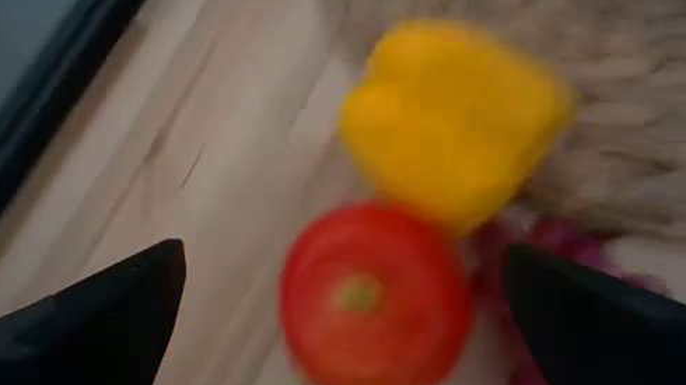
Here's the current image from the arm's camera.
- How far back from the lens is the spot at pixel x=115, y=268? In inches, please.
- 3.3 inches.
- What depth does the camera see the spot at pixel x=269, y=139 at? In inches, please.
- 9.1 inches.
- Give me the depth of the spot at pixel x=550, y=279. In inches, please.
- 3.6 inches.
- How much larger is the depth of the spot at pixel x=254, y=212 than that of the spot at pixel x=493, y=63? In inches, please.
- 2.8 inches.
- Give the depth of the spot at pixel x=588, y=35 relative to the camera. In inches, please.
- 8.8 inches.
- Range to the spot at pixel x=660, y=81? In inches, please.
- 8.5 inches.
